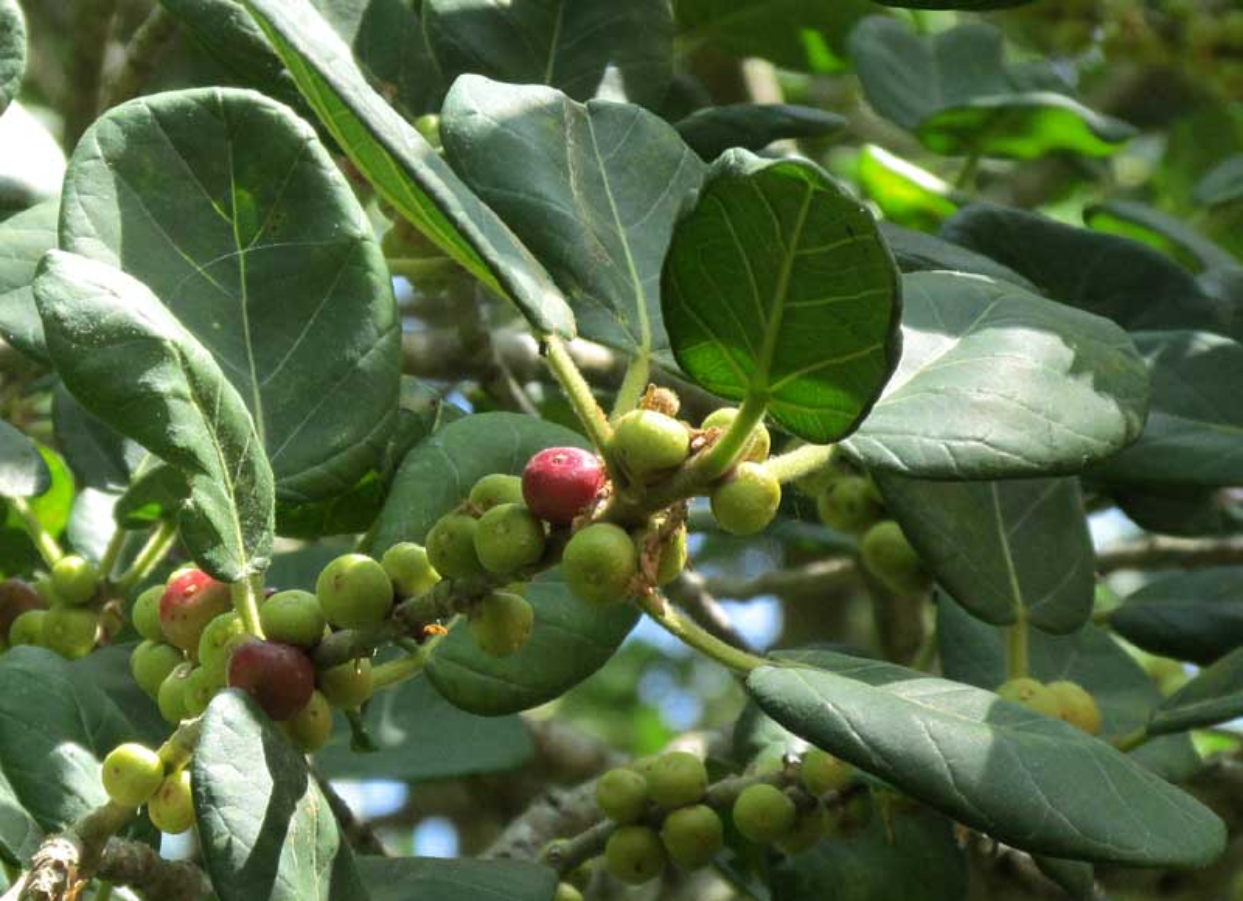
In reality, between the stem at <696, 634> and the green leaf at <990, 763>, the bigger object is the green leaf.
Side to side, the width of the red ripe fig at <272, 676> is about 0.5 inches.
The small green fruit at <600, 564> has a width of 0.5 inches.
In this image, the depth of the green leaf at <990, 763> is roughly 17.4 inches.
